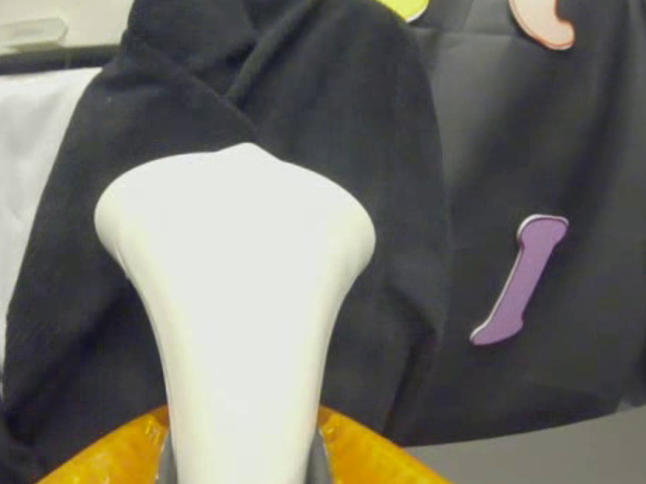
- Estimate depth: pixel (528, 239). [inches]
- 30.0 in
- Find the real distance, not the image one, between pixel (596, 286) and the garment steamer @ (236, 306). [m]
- 0.912 m
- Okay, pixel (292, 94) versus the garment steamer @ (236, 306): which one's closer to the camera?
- The garment steamer @ (236, 306)
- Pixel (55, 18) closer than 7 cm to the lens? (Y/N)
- N
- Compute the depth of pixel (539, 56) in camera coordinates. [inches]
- 26.3 in
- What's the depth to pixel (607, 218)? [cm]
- 76.5 cm
